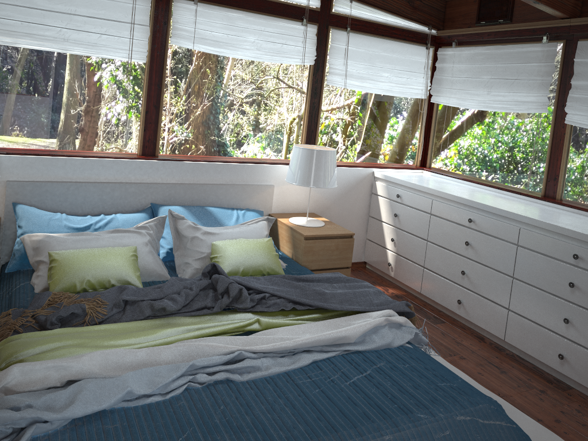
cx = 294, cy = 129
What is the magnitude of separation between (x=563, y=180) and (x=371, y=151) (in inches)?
63.1

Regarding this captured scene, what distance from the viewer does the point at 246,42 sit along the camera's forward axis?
3912 millimetres

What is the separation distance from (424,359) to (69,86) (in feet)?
9.01

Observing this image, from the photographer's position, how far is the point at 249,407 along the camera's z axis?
186cm

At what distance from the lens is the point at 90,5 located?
11.1 ft

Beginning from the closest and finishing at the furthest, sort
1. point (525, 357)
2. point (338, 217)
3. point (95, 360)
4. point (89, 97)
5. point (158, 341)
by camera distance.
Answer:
point (95, 360), point (158, 341), point (525, 357), point (89, 97), point (338, 217)

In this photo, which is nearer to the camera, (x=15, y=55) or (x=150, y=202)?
(x=15, y=55)

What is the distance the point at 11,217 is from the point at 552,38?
4.02 metres

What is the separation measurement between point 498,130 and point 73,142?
10.9ft

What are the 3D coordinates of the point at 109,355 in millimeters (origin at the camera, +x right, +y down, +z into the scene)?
(-718, 877, 1948)

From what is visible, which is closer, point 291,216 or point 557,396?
point 557,396

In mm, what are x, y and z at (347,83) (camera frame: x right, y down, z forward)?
(467, -404, 4402)

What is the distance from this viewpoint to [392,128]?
4.75 metres

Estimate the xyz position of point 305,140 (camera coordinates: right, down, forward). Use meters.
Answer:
(0.10, 0.09, 4.31)

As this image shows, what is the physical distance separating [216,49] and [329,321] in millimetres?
2184

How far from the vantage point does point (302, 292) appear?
266cm

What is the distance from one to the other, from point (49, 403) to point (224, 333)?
0.84 metres

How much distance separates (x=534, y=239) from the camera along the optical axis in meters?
3.08

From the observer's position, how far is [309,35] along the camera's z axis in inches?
165

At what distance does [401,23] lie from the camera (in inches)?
182

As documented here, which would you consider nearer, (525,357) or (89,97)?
(525,357)

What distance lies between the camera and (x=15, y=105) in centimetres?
326

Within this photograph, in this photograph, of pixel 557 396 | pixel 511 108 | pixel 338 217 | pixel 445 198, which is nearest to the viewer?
pixel 557 396
